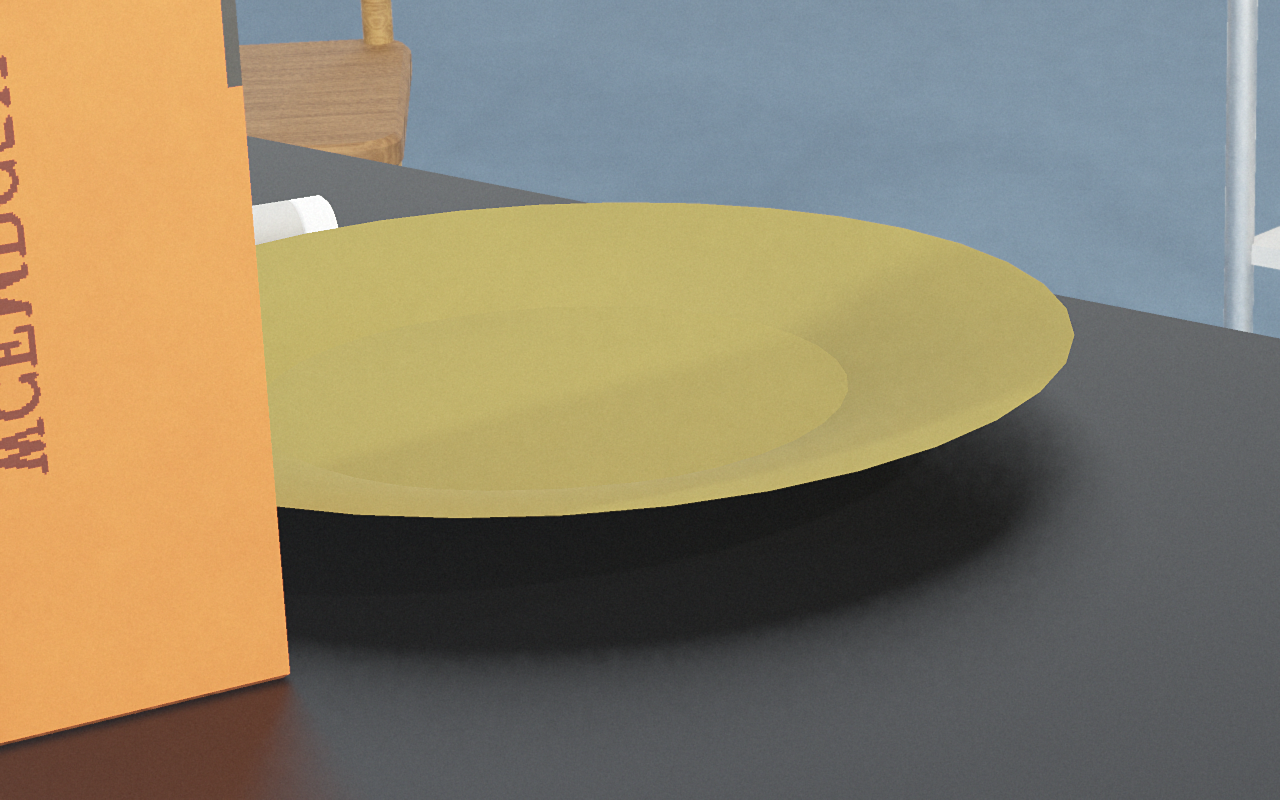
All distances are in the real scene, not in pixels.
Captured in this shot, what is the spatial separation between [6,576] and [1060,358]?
0.734 ft

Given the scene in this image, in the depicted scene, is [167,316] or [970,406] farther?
[970,406]

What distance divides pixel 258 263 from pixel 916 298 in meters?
0.149

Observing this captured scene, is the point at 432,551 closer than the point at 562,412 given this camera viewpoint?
Yes

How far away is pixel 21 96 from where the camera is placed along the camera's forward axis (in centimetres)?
51.1

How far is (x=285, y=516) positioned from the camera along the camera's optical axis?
634 millimetres

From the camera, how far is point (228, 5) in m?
0.523

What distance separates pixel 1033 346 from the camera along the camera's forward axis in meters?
0.667

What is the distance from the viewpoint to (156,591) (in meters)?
0.543

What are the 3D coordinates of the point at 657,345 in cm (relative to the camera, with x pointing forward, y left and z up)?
(71.4, -0.4, 1.2)

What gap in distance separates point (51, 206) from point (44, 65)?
0.022 metres

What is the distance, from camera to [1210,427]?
66.1 centimetres

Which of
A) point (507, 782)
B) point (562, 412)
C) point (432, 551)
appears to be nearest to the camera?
point (507, 782)

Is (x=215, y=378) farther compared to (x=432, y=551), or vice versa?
(x=432, y=551)

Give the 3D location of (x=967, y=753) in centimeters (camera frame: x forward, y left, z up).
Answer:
(51.9, -5.1, -5.5)

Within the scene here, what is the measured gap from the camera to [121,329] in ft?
1.734

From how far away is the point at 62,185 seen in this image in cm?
51.8

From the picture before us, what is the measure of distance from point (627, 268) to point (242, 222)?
228mm

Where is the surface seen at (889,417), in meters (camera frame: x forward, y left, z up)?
(0.641, -0.047, -0.003)

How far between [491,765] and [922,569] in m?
0.106

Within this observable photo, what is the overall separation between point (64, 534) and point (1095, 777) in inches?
6.52

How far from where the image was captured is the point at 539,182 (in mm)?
4432

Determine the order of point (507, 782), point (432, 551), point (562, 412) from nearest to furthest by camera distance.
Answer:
point (507, 782) < point (432, 551) < point (562, 412)
